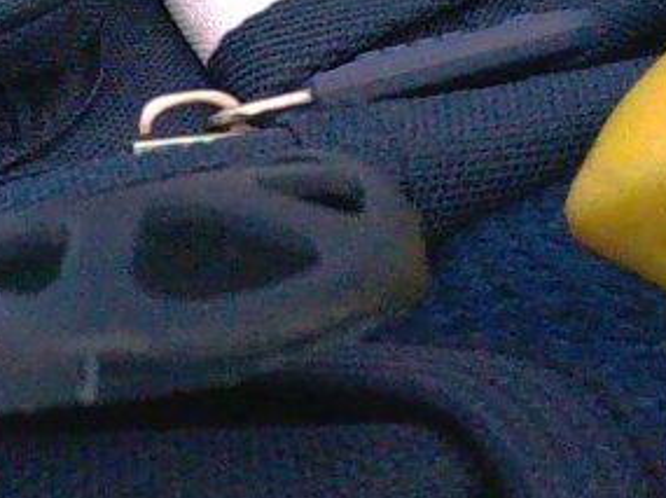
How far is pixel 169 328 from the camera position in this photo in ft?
0.173

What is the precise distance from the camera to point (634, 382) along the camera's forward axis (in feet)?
0.227

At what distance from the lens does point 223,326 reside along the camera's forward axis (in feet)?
0.177

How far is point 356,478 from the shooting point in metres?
0.061

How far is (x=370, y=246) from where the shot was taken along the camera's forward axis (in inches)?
2.39

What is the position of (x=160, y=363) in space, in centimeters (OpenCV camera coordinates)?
(-1.0, 0.7, 5.2)

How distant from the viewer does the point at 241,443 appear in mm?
61

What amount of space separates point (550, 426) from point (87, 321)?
0.108 feet

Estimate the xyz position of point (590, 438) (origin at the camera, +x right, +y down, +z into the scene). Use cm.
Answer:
(1.7, 1.3, 6.5)

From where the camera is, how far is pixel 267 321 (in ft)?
0.181

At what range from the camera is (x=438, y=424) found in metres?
0.065

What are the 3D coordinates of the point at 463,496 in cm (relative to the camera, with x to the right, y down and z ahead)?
(0.9, 1.7, 6.2)

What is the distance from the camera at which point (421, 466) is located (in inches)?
2.45
